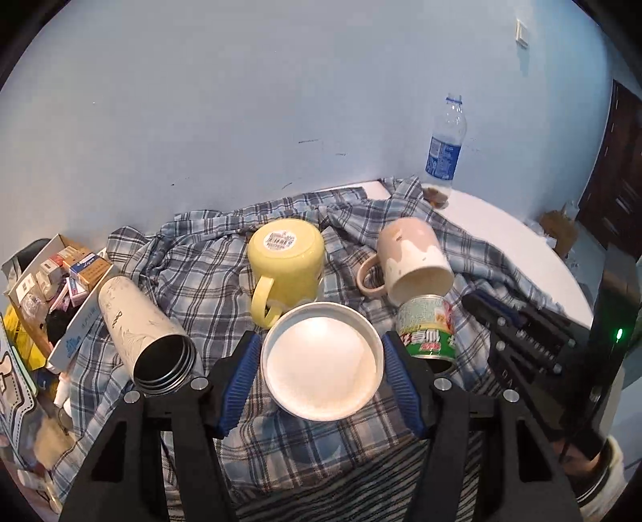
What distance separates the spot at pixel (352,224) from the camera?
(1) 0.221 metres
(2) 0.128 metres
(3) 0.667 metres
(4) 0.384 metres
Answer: 4
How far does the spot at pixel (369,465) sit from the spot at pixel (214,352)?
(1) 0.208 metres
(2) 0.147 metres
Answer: 1
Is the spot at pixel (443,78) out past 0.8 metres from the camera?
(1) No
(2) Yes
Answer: 1
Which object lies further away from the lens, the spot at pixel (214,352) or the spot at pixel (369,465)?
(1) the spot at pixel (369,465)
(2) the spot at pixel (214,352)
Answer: 2
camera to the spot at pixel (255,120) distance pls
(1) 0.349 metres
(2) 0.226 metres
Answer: 1
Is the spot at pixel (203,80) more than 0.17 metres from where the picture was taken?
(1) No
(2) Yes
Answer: 2
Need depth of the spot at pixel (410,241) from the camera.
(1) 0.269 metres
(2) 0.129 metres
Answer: 1
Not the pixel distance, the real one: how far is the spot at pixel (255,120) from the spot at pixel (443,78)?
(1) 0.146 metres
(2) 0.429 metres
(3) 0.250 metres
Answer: 2
